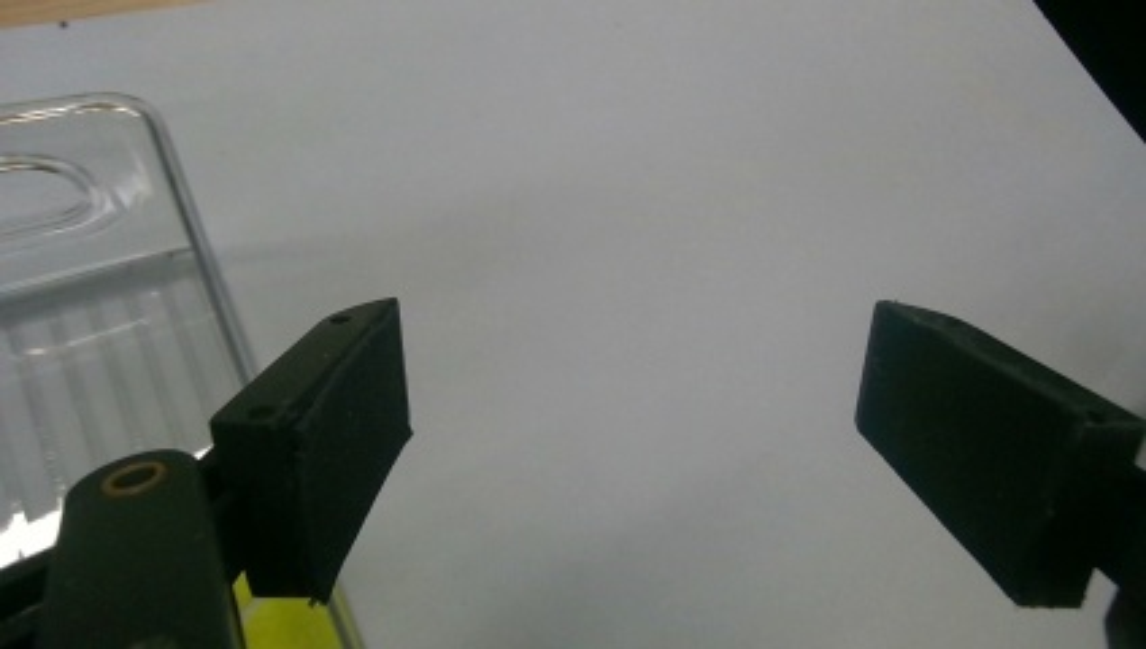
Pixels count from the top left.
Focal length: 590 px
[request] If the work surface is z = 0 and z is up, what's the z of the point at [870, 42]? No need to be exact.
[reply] 0 inches.
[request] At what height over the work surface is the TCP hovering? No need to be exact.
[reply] 4 inches.
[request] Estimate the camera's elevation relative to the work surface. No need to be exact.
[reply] 8 inches.
